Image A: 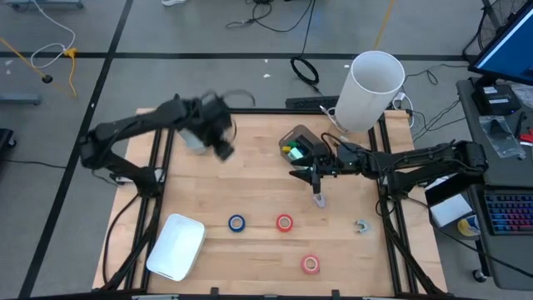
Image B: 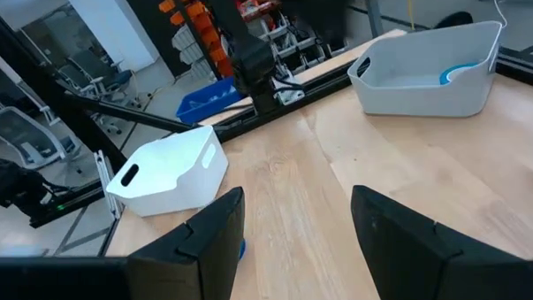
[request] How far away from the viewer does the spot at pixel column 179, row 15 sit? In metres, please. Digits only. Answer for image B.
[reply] 2.3
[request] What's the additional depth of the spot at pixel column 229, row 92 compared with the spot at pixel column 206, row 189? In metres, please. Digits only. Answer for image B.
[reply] 1.9
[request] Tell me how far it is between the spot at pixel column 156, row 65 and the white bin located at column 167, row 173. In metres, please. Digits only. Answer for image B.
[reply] 4.7
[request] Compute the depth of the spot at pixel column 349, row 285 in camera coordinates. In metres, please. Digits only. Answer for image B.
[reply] 0.3
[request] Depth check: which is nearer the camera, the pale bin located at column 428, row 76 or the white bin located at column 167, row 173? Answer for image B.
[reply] pale bin
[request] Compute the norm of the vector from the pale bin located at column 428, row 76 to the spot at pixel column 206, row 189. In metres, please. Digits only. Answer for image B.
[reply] 0.4
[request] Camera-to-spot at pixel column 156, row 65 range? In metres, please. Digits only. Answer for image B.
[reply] 4.8
